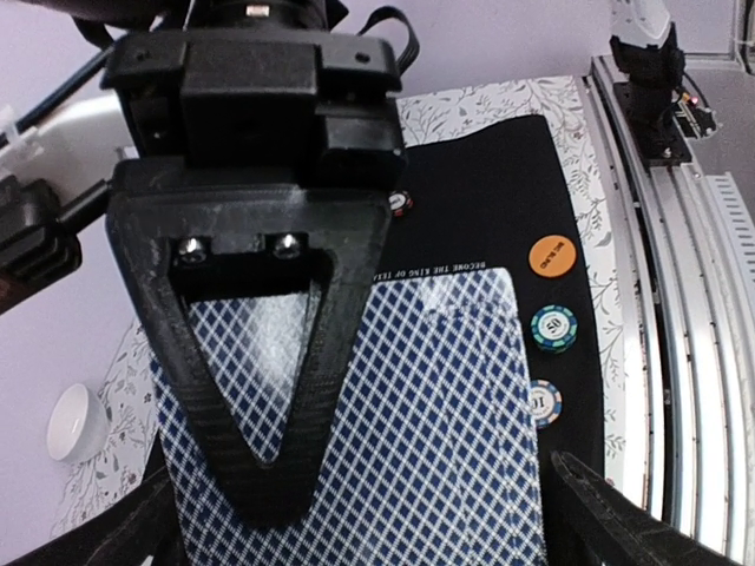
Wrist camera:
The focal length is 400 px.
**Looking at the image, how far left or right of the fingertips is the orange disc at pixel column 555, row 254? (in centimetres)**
17.9 to the right

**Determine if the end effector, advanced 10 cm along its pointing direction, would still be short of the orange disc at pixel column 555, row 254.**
yes

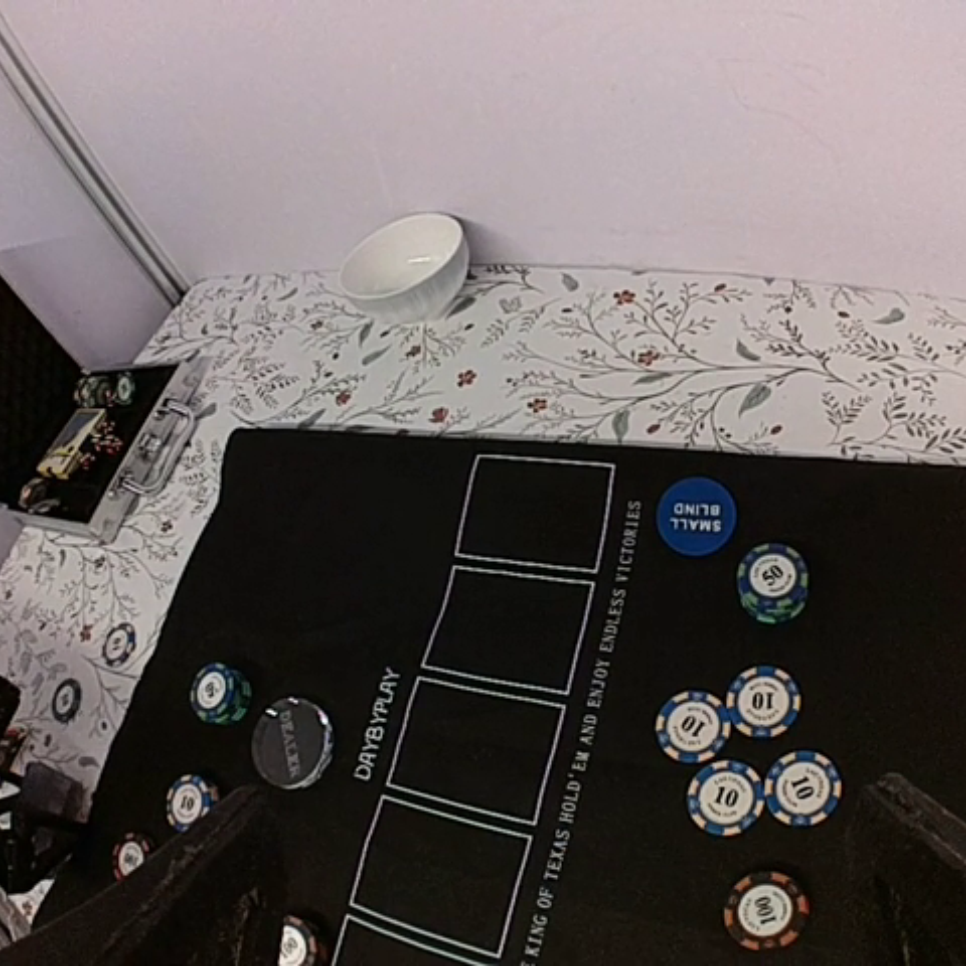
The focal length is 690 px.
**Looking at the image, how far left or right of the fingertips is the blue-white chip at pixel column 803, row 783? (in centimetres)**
12.4 to the right

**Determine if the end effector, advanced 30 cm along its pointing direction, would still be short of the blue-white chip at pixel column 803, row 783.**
no

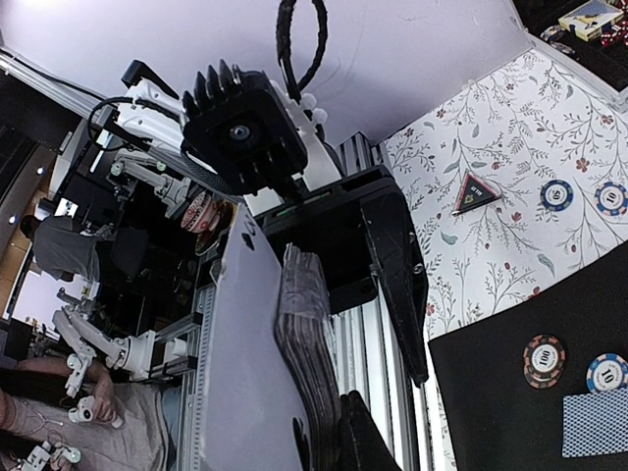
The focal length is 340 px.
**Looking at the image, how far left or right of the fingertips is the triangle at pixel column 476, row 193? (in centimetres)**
20.0 to the right

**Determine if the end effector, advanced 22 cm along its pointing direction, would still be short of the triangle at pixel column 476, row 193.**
yes

